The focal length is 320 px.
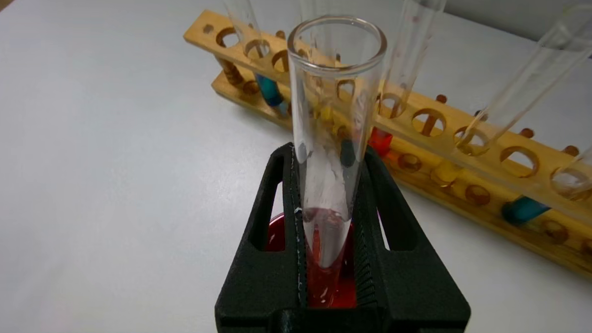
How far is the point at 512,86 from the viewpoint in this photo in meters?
0.154

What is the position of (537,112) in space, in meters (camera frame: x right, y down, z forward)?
(0.232, -0.051, 0.305)

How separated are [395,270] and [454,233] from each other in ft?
0.712

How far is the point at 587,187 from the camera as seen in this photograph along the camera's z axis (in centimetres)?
18.7

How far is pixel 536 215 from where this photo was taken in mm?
233

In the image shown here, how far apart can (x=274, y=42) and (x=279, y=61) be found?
0.016m

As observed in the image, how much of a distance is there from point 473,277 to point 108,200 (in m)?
0.341

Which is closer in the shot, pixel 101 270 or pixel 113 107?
pixel 101 270

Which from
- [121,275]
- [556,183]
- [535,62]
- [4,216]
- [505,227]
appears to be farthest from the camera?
[4,216]

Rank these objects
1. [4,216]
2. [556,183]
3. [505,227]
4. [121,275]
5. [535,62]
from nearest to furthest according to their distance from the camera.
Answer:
[535,62]
[556,183]
[505,227]
[121,275]
[4,216]

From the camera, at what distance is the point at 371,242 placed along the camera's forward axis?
96 millimetres

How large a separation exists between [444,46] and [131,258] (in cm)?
38.4

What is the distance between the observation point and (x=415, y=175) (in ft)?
0.918

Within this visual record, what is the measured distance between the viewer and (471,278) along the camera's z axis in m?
0.256

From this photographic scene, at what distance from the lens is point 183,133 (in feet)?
1.130

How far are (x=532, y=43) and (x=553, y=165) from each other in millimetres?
213

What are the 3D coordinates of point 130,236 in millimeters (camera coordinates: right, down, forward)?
(-156, 66, 302)

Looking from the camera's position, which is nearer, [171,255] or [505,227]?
[505,227]

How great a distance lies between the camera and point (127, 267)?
0.289 meters

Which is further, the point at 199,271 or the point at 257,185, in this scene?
the point at 257,185

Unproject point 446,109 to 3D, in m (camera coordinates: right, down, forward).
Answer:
(0.103, -0.039, 0.219)

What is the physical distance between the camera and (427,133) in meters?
0.224

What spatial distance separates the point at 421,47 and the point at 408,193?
15.7 cm
